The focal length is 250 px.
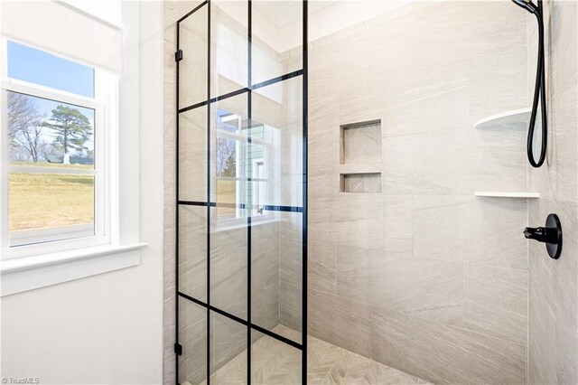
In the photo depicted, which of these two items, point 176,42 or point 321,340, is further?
point 321,340

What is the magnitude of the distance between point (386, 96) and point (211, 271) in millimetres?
1458

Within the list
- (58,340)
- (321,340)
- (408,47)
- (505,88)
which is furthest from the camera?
(321,340)

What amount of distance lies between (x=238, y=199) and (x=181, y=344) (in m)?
0.90

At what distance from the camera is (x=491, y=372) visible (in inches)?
51.4

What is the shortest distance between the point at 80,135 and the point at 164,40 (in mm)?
638

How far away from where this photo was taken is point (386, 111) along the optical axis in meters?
1.59

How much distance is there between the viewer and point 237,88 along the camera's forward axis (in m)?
1.08

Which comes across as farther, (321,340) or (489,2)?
(321,340)

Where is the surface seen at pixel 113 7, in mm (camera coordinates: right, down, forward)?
(-760, -799, 1083)

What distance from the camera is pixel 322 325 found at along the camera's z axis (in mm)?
1881

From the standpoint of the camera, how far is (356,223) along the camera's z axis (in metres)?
1.72

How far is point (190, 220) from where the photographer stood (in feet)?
4.27

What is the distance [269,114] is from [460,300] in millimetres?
1425

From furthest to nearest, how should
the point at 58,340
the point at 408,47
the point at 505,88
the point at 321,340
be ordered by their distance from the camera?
1. the point at 321,340
2. the point at 408,47
3. the point at 505,88
4. the point at 58,340

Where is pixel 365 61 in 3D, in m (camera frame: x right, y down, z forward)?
(0.51, -0.88, 1.67)

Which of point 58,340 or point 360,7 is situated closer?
point 58,340

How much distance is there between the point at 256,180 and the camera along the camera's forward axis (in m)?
1.02

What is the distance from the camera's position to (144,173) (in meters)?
1.22

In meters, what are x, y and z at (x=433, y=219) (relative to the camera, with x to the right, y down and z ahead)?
(0.84, 0.16, 1.46)

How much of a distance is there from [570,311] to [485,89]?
1077mm

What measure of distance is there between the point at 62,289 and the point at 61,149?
55 cm

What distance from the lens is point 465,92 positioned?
4.44 ft
